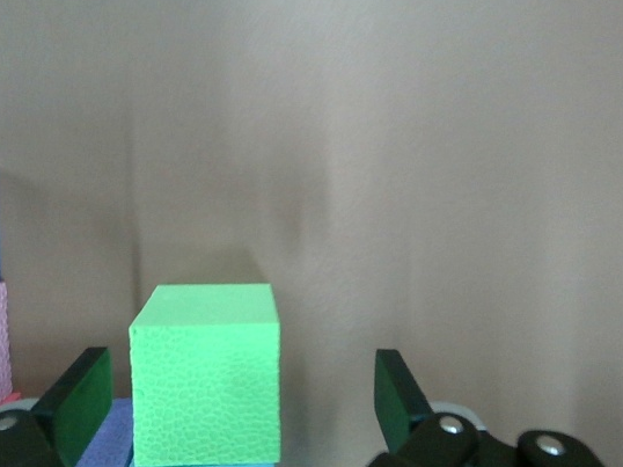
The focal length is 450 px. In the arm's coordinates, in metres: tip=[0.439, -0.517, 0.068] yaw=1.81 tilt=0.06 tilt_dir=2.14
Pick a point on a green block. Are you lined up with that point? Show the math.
Green block: pixel (204, 340)
Where the gripper would land: (243, 371)
Gap right in the picture ≈ -0.014 m
Gap up in the picture ≈ 0.013 m
Picture right, in the arm's axes = (cos(yaw), sin(yaw)) = (cos(1.81), sin(1.81)) = (-0.237, 0.972)
Picture up, in the arm's axes = (-sin(yaw), cos(yaw)) = (-0.972, -0.237)
Move = gap right × picture right + gap up × picture up = -0.014 × (-0.237, 0.972) + 0.013 × (-0.972, -0.237) = (-0.009, -0.017) m
Target = tip + move = (0.439, -0.517) + (-0.009, -0.017) = (0.430, -0.534) m
Distance to move = √((-0.009)² + (-0.017)²) = 0.019 m
Lined up (within 0.02 m)? 0.019 < 0.02, so yes
